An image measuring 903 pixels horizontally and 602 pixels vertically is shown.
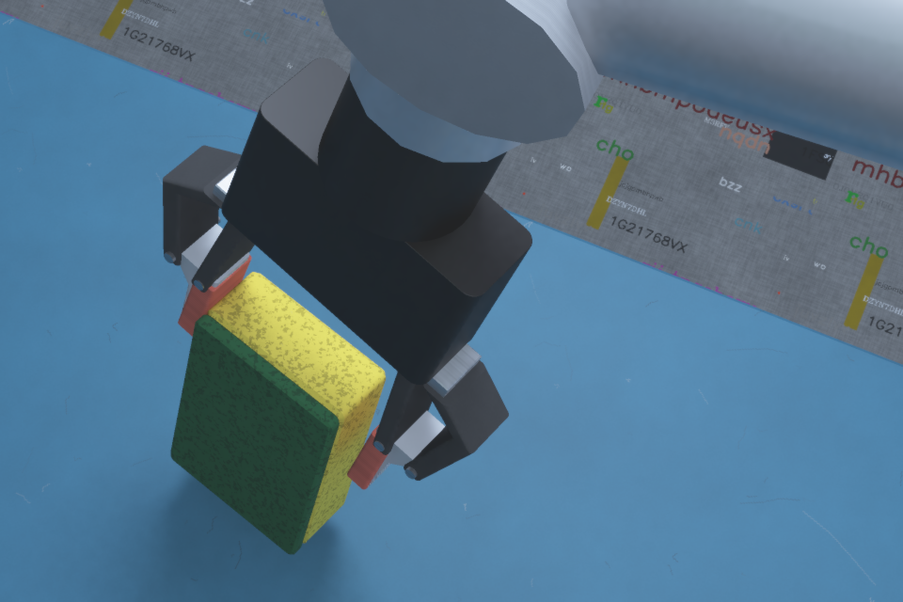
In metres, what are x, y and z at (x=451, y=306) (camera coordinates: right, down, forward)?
(0.000, 0.002, 0.675)

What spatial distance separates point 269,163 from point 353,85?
74 mm

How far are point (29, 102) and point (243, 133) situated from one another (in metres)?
0.10

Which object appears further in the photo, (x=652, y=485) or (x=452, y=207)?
(x=652, y=485)

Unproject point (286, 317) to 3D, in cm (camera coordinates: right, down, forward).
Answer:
(-6.2, 0.6, 79.3)

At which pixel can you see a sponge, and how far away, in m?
(274, 411), 0.788 m

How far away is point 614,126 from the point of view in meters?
1.95

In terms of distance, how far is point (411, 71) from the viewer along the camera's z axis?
0.58 metres

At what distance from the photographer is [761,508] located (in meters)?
0.89

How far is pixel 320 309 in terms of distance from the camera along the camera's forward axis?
0.92m

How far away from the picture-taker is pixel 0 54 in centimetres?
97.1

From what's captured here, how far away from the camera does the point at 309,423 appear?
77.7 centimetres

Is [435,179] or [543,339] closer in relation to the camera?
[435,179]

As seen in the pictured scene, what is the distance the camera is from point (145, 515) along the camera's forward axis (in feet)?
2.89

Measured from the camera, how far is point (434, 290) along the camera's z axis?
26.59 inches

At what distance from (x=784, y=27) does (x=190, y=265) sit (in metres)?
0.33

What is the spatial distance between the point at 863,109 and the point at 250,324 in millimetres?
345

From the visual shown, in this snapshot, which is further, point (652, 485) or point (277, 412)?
point (652, 485)
